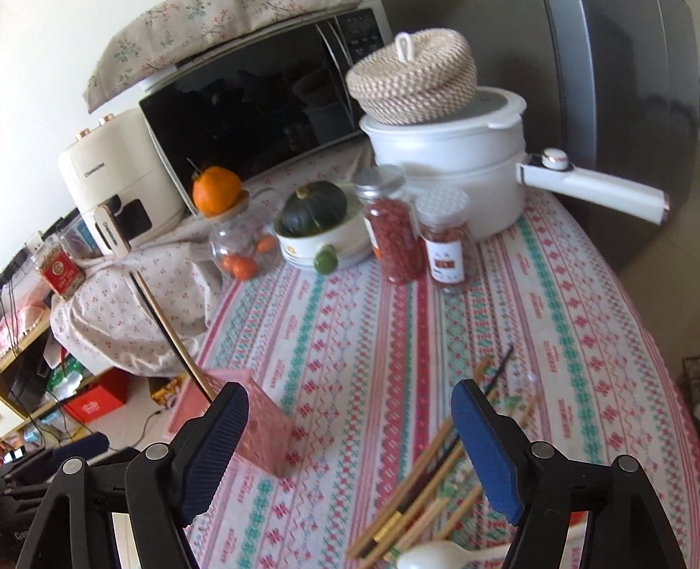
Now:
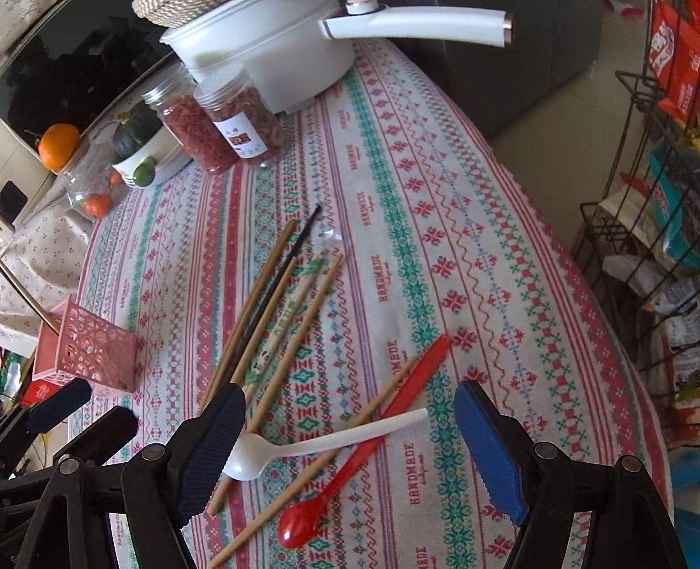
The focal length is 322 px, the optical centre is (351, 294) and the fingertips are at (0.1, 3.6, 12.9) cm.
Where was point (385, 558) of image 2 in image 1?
out of view
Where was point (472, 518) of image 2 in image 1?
out of view
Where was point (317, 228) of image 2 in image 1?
[511, 367]
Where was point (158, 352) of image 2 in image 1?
[324, 448]
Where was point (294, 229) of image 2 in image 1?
[489, 363]
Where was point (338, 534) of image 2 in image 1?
out of view
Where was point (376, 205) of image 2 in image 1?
[560, 355]
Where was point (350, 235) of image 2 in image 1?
[540, 378]
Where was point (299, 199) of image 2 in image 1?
[492, 335]
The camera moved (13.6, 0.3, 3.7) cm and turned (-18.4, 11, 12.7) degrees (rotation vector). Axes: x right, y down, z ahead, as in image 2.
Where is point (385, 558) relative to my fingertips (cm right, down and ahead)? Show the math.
Match in image 1: out of view, so can't triangulate
Estimated depth ≈ 15.5 cm
Right of the camera ≈ 2.2 cm
Down from the camera ≈ 17.1 cm
Offset = (right, down, depth) - fingertips = (2.2, 17.1, 15.5) - (0.1, 3.6, 12.9) = (2.1, 13.5, 2.6) cm
Between the fingers? no
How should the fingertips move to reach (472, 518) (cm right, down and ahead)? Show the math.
Match in image 1: out of view, so can't triangulate
Estimated depth ≈ 15.2 cm
Right of the camera ≈ 7.4 cm
Down from the camera ≈ 13.8 cm
Offset = (right, down, depth) - fingertips = (7.4, 13.8, 15.2) - (0.1, 3.6, 12.9) = (7.3, 10.2, 2.3) cm
Between the fingers? no
